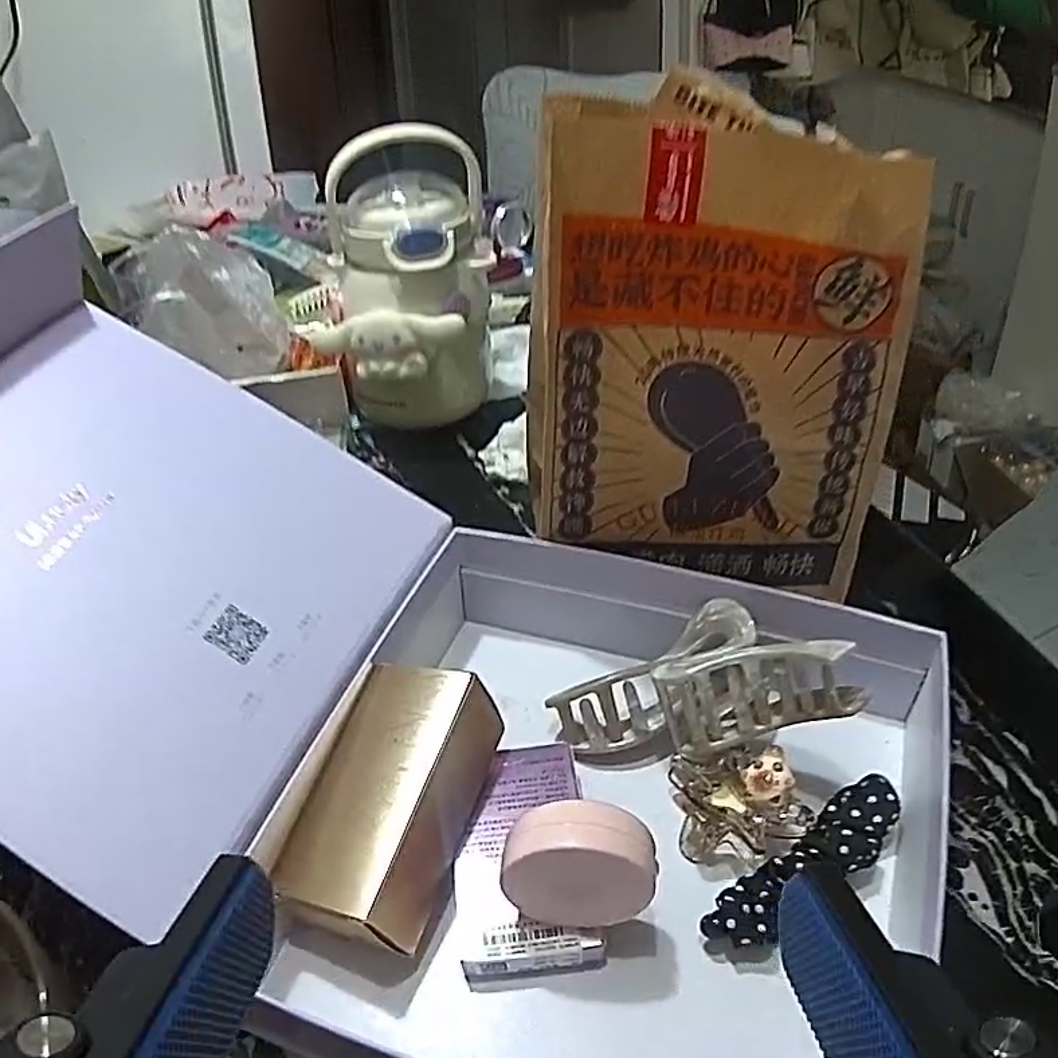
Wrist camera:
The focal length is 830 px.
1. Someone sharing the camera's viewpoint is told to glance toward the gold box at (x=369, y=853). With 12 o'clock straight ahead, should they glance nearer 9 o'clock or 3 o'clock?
9 o'clock
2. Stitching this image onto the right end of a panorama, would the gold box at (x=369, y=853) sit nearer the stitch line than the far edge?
yes
